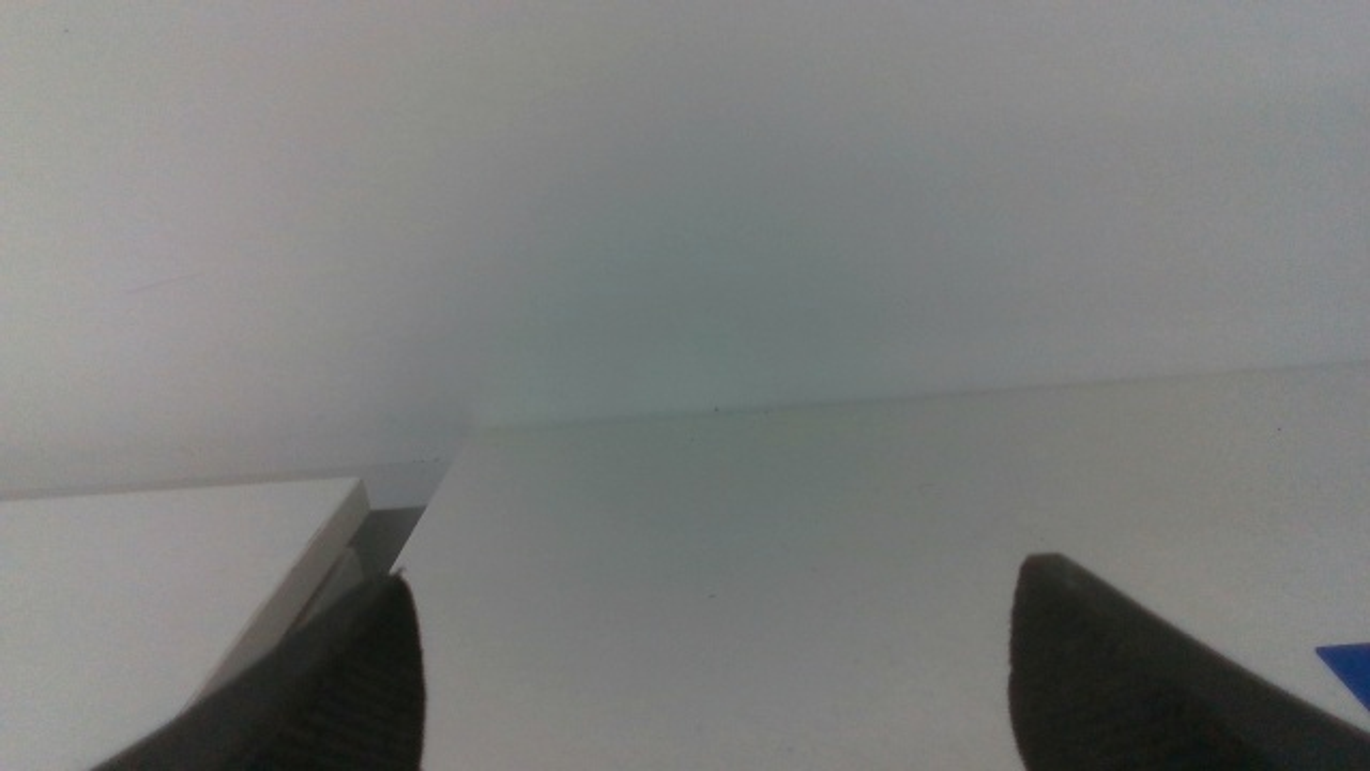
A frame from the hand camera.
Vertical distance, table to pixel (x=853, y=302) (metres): 0.072
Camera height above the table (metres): 0.272
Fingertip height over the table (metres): 0.200
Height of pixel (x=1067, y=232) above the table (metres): 0.105
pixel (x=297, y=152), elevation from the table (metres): 0.203
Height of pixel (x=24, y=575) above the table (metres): 0.000
